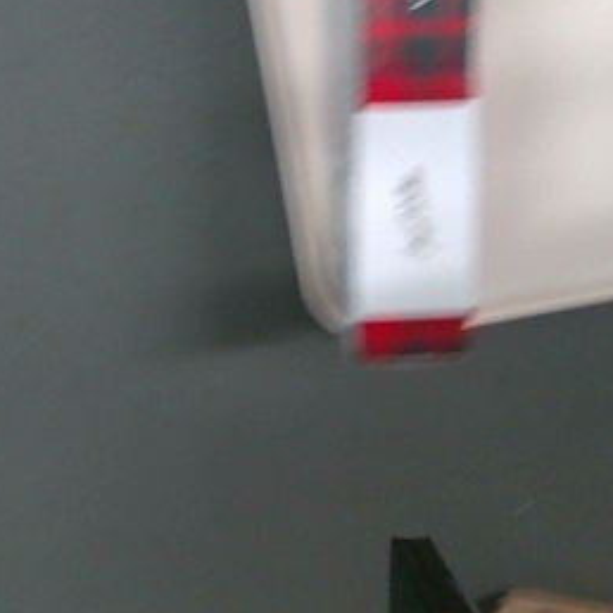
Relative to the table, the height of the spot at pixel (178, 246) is 0.0 in.
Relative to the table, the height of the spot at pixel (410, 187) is 2.8 in.
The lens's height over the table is 16.1 in.
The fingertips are 10.4 in off the table.
